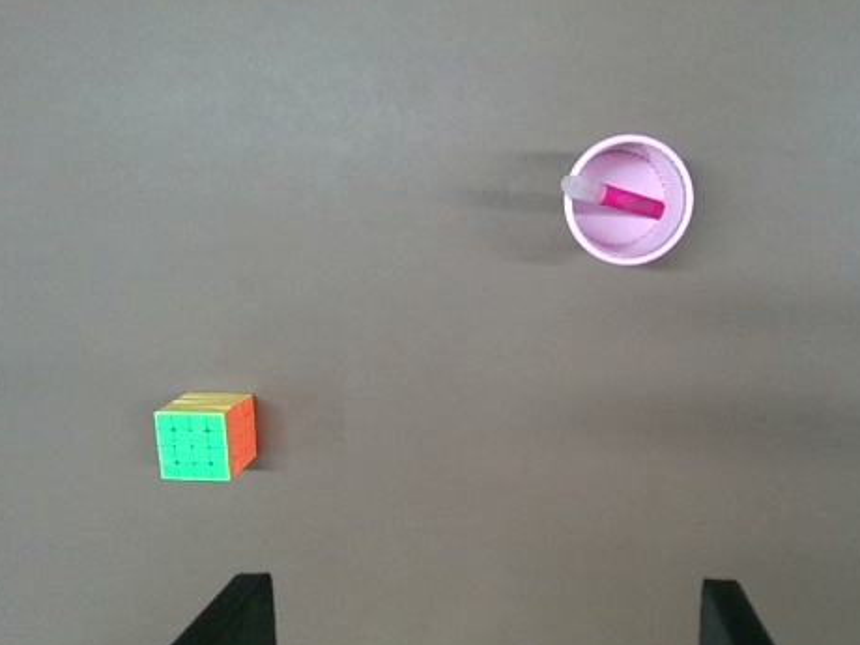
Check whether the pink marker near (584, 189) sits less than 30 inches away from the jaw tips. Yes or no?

Yes.

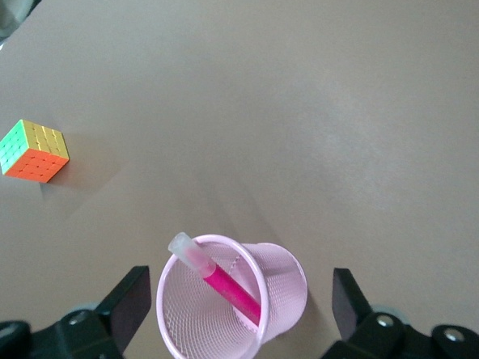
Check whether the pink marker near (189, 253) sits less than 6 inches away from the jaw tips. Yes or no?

Yes.

